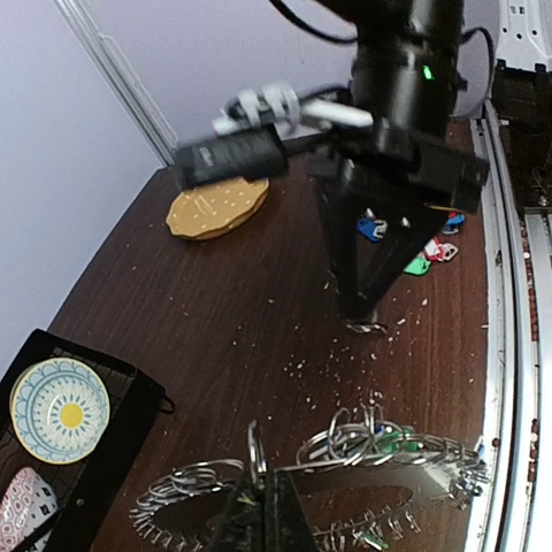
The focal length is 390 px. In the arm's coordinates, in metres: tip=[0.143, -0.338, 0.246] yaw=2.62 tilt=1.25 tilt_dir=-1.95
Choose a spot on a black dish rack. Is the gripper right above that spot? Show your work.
Black dish rack: pixel (86, 485)
Spot straight below the gripper: (385, 549)
Gap right in the picture ≈ -0.263 m
Gap up in the picture ≈ 0.056 m
Picture right, in the arm's axes = (cos(yaw), sin(yaw)) = (cos(2.62), sin(2.62)) = (-0.867, 0.498)
Picture up, in the arm's axes = (-sin(yaw), cos(yaw)) = (-0.498, -0.867)
Move = gap right * picture right + gap up * picture up = -0.263 * (-0.867, 0.498) + 0.056 * (-0.498, -0.867) = (0.200, -0.180) m
Target = tip + move = (0.143, -0.338) + (0.200, -0.180) = (0.343, -0.518) m
Length of the move = sqrt(0.200^2 + (-0.180)^2) = 0.269 m
Lined up (within 0.02 m)? 0.269 >= 0.02, so no
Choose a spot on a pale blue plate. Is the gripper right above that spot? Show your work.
Pale blue plate: pixel (59, 397)
Spot straight below the gripper: (385, 549)
Gap right in the picture ≈ -0.346 m
Gap up in the picture ≈ 0.168 m
Picture right, in the arm's axes = (cos(yaw), sin(yaw)) = (cos(2.62), sin(2.62)) = (-0.867, 0.498)
Picture up, in the arm's axes = (-sin(yaw), cos(yaw)) = (-0.498, -0.867)
Move = gap right * picture right + gap up * picture up = -0.346 * (-0.867, 0.498) + 0.168 * (-0.498, -0.867) = (0.216, -0.318) m
Target = tip + move = (0.143, -0.338) + (0.216, -0.318) = (0.359, -0.656) m
Length of the move = sqrt(0.216^2 + (-0.318)^2) = 0.384 m
Lined up (within 0.02 m)? 0.384 >= 0.02, so no
